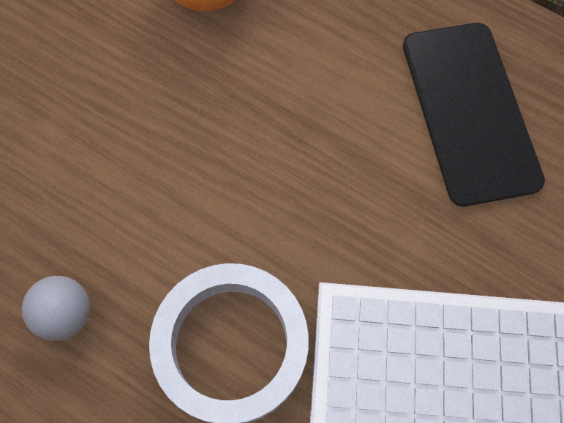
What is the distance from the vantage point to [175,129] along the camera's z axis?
50.6 centimetres

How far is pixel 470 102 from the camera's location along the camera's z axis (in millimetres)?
509

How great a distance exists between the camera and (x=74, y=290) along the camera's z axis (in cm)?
42.7

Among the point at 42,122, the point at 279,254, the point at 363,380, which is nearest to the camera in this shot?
the point at 363,380

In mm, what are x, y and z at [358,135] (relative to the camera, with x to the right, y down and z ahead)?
(60, -59, 507)

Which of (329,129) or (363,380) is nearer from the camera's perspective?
(363,380)

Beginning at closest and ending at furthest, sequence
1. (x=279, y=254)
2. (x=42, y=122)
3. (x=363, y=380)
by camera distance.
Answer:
(x=363, y=380)
(x=279, y=254)
(x=42, y=122)

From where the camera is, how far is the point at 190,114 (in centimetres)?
51.1

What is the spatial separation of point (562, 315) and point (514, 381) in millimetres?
58

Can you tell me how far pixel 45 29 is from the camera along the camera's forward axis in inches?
21.10

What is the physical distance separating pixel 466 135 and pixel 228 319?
0.228 meters

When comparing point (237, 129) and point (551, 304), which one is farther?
point (237, 129)

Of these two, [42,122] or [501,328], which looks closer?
[501,328]

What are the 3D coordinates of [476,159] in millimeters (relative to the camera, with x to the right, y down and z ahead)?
(147, -40, 492)

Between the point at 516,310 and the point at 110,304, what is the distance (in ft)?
0.919

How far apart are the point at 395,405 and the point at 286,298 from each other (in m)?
0.099

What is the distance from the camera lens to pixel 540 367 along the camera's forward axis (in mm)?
434

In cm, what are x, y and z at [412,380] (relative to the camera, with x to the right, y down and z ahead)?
(8.6, 11.2, 43.0)

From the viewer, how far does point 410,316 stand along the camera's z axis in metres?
0.441

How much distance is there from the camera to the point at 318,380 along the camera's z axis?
1.407 feet

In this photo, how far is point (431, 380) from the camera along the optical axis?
1.401 feet

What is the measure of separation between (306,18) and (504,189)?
0.213 metres

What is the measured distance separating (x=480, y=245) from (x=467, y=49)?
0.536 ft
